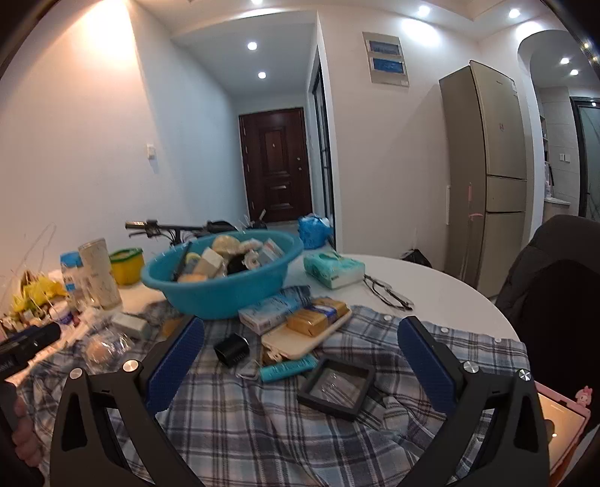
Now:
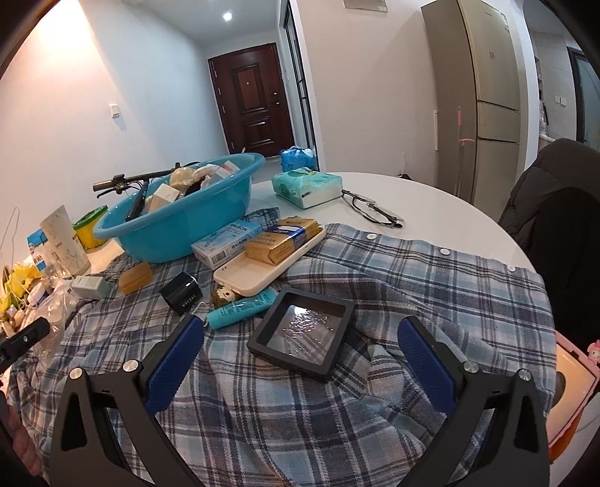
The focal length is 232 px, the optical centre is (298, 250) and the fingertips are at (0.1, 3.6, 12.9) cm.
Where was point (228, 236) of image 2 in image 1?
[272, 308]
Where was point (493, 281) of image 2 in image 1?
[481, 351]
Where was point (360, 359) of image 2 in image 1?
[378, 406]
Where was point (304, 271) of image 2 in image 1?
[337, 343]
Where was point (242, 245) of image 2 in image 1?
[284, 317]
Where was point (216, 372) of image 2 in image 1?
[270, 413]
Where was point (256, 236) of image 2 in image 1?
[297, 312]
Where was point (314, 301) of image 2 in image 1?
[345, 366]
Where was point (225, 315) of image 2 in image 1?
[276, 372]
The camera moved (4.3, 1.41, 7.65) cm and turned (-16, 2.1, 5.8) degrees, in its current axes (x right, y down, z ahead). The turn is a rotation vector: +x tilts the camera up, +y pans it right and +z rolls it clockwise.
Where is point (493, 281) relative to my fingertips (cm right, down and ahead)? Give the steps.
In image 1: (481, 351)
Lens distortion: too large to triangulate
Estimated depth ≈ 18.9 cm
Right of the camera ≈ 21.9 cm
Down from the camera ≈ 3.5 cm
Offset = (right, down, depth) − fingertips = (21.9, 3.5, 18.9) − (0.1, 3.6, 12.9) = (21.8, -0.1, 6.0) cm
Between the fingers? no
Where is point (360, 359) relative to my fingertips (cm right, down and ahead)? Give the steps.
In image 1: (378, 406)
Lens distortion: too large to triangulate
Estimated depth ≈ 15.7 cm
Right of the camera ≈ 4.7 cm
Down from the camera ≈ 8.3 cm
Offset = (right, down, depth) − fingertips = (4.7, 8.3, 15.7) − (0.1, 3.6, 12.9) = (4.6, 4.7, 2.8) cm
Between the fingers? no
